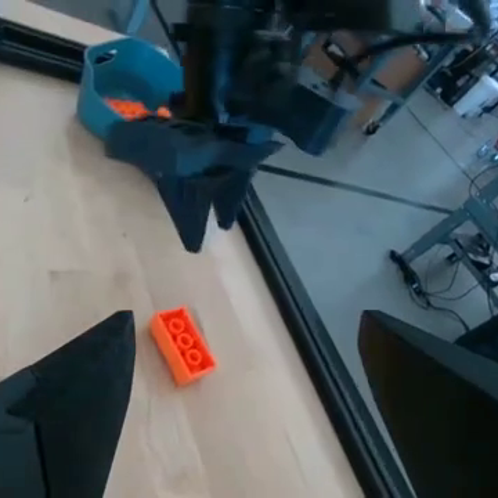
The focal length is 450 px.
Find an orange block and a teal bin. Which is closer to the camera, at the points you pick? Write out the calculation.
Orange block: at (181, 345), depth ~ 38.1 cm
Teal bin: at (129, 71), depth ~ 59.0 cm
Compare the depths: 38.1 < 59.0
Answer: orange block
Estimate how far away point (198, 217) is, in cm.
29.3
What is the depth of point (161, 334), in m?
0.387
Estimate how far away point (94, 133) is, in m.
0.533
